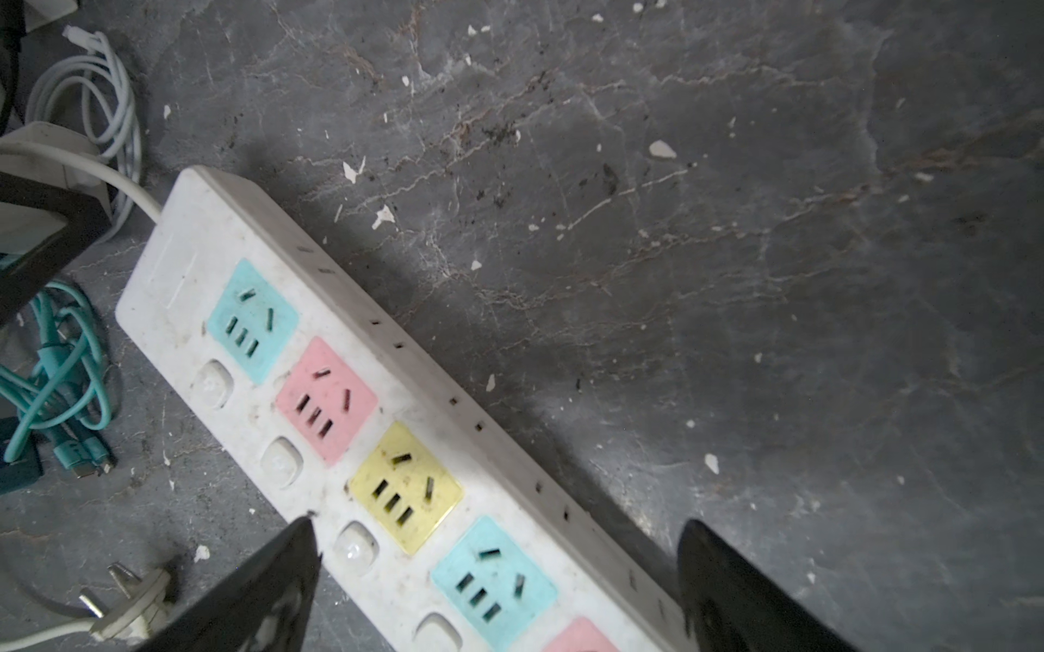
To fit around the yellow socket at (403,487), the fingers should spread 3 centimetres.
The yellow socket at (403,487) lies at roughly 13 centimetres from the camera.
